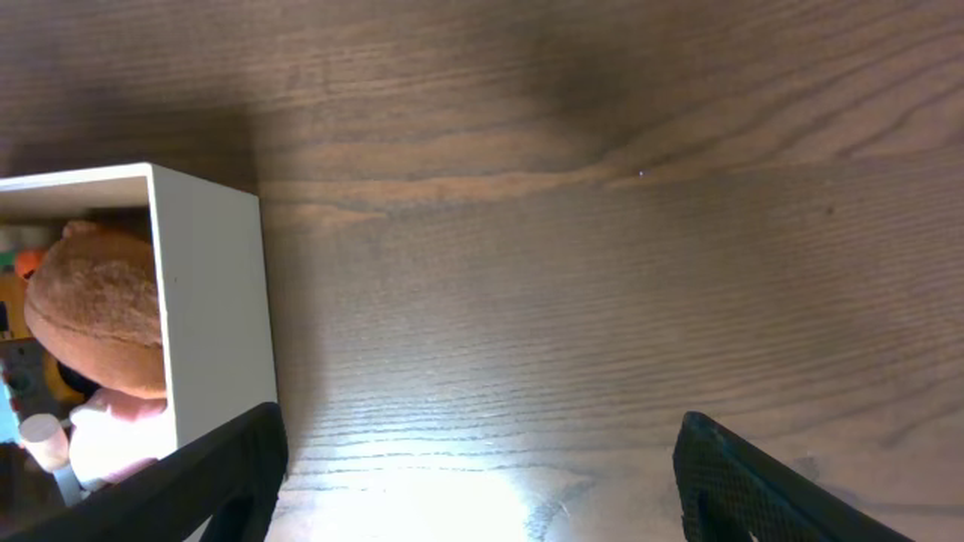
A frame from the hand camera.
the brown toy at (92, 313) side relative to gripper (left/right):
Left
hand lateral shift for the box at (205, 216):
14 cm left
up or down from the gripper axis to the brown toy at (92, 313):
Down
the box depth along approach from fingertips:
16 cm
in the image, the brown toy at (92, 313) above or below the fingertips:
Above
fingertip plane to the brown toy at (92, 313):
12 cm
